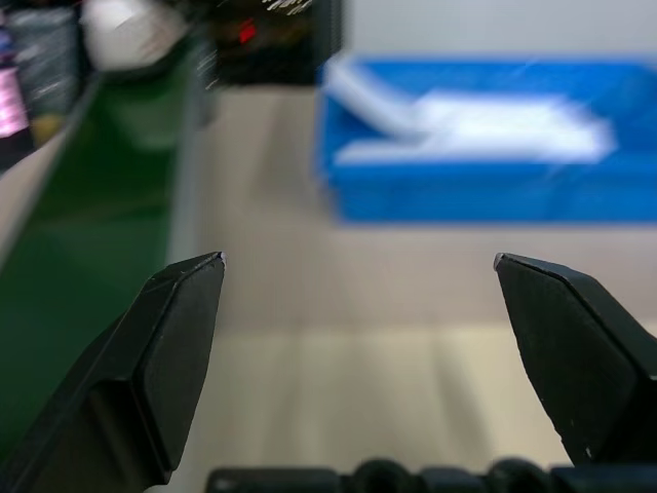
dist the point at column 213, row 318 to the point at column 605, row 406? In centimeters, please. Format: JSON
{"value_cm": 7.8}
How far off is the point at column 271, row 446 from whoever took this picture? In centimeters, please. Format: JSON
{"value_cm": 17.4}
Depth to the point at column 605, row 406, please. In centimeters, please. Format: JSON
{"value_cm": 6.5}
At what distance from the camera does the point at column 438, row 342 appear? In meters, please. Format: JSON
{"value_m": 0.216}
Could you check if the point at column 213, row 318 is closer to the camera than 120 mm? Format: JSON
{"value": true}
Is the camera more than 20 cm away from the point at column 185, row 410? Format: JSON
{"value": false}
